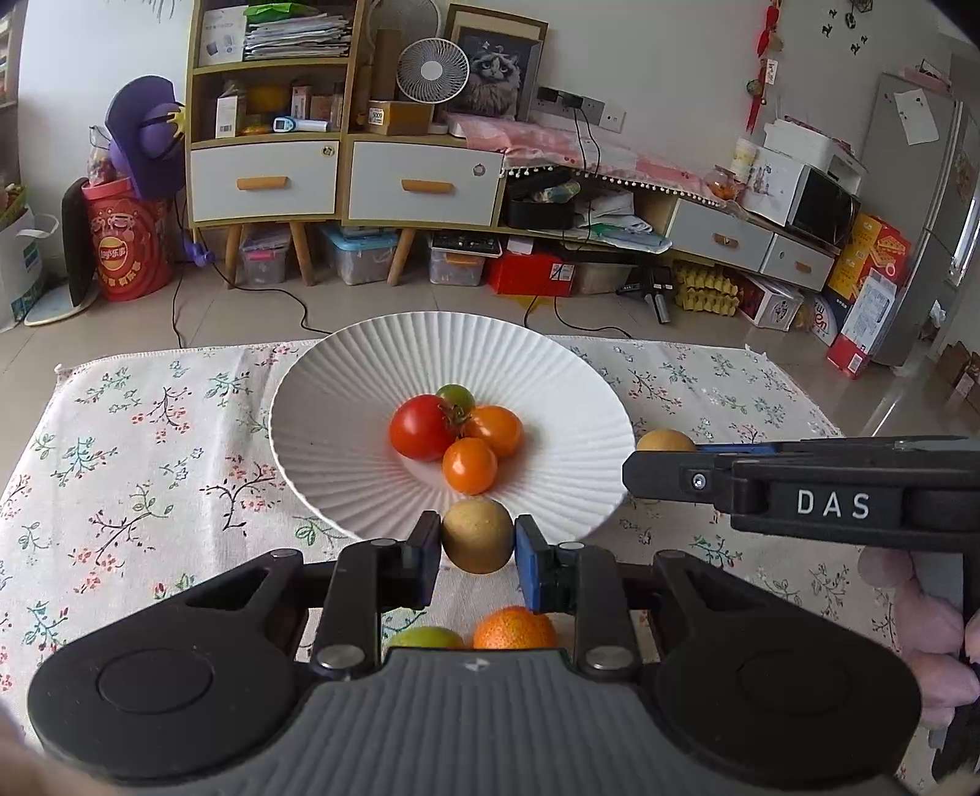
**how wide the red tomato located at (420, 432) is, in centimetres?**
3.4 centimetres

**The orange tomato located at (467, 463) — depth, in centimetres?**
23.7 centimetres

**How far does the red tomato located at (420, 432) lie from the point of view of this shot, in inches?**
9.7 inches

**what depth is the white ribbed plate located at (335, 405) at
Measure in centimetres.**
26.3 centimetres

